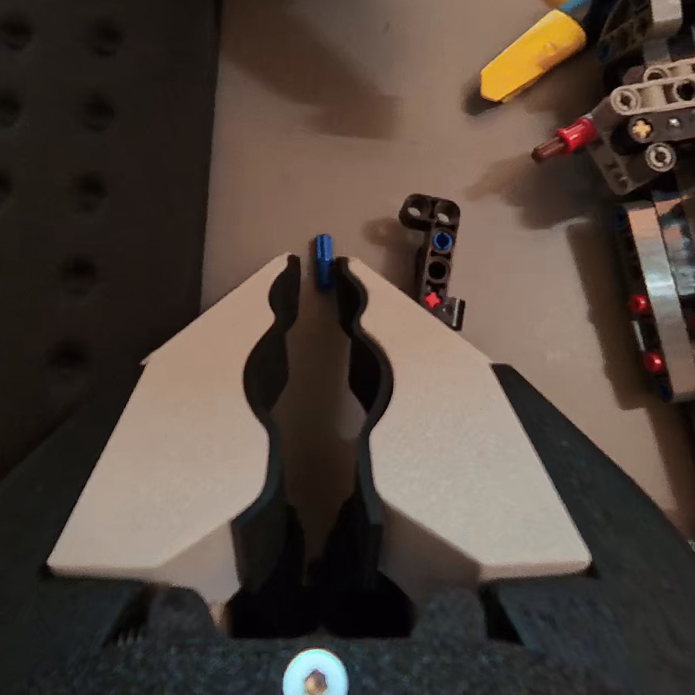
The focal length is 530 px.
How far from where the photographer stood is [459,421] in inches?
3.36

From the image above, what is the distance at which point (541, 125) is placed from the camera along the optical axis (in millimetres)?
164

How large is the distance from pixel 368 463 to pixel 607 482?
0.03 meters

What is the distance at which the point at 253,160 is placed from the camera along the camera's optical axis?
15.5 cm

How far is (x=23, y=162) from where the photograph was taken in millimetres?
129

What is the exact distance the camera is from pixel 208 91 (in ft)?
0.47

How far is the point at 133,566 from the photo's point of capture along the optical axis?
64mm

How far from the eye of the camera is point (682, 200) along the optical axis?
0.15m

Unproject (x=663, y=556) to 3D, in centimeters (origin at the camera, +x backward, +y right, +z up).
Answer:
(-6.8, 3.8, -2.5)

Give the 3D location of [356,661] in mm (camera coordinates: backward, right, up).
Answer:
(-53, 1, -30)

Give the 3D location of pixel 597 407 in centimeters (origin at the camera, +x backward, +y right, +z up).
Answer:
(-15.5, 7.0, -1.6)

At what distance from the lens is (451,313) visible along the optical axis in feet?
0.48

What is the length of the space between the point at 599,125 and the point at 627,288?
0.161ft

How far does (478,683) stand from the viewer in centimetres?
5.2
